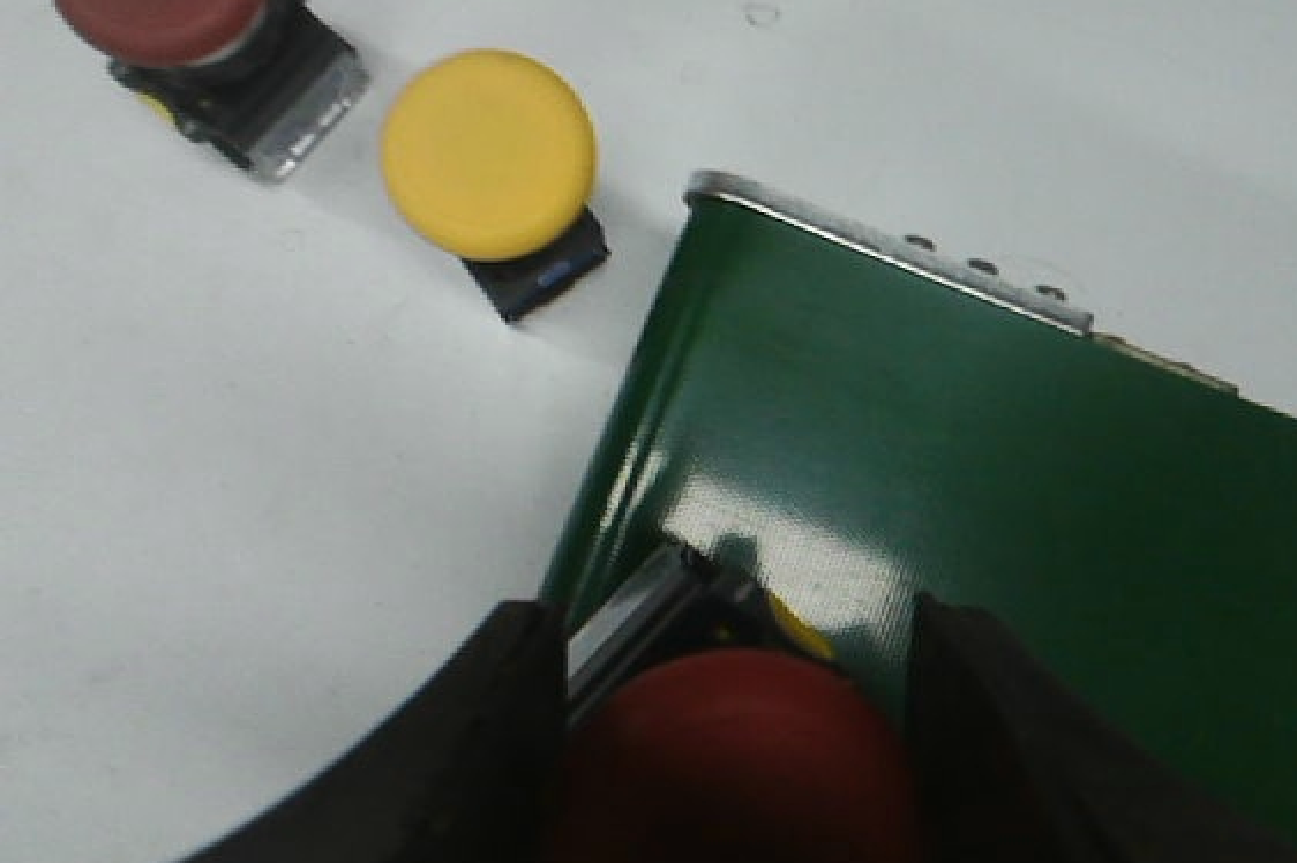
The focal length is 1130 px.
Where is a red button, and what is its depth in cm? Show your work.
Location: (732, 843)
Edge pixels: (543, 837), (917, 837)
Size in pixels = 917 - 543 = 374 px
Physical size ≈ 3.6 cm
Depth = focal length * physical size / size in pixels = 1130 * 3.6 / 374 = 10.9 cm
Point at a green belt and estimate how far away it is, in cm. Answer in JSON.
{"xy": [1108, 566], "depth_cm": 21.4}
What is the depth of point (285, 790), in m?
0.26
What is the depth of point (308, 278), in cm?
27.1
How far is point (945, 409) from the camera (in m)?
0.21
